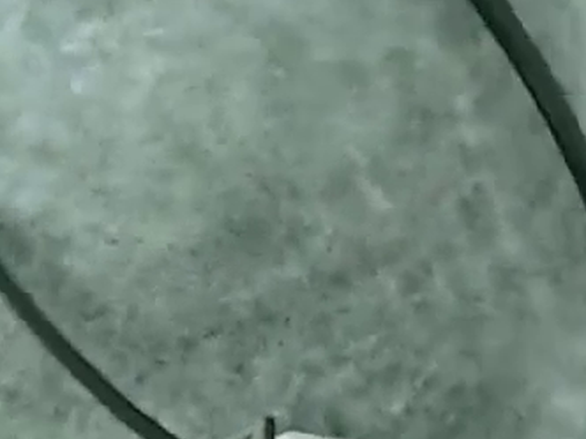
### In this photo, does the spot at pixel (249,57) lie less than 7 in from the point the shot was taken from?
yes

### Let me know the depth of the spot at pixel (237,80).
4.5 in

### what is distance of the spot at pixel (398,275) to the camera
4.8 in

